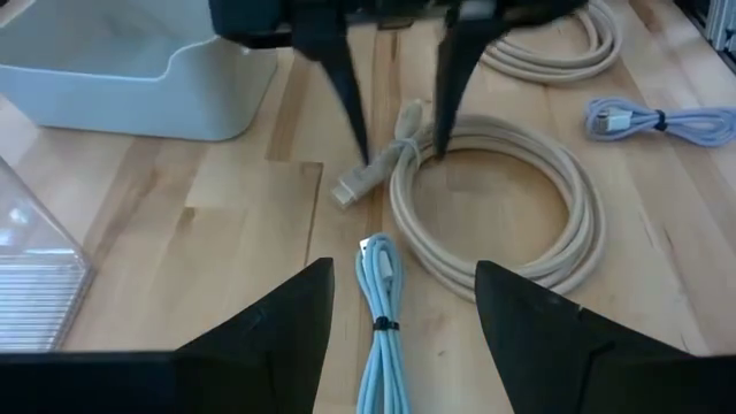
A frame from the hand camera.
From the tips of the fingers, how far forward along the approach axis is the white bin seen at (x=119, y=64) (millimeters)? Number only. 254
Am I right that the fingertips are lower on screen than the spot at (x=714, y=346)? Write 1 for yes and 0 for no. 0
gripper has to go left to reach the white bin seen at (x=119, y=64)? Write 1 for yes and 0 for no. 1
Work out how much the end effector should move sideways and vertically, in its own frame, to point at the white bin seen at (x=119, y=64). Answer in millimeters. left by 235, then up by 65
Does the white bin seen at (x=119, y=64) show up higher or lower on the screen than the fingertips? higher
